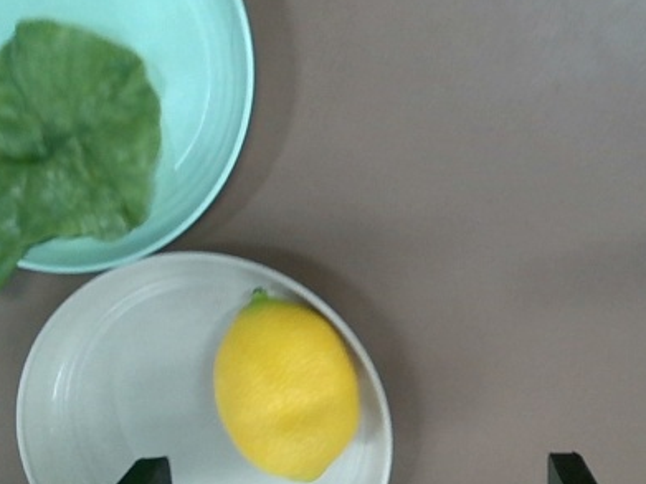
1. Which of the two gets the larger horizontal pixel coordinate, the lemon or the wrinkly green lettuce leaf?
the lemon
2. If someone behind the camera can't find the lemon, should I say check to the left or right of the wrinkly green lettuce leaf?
right
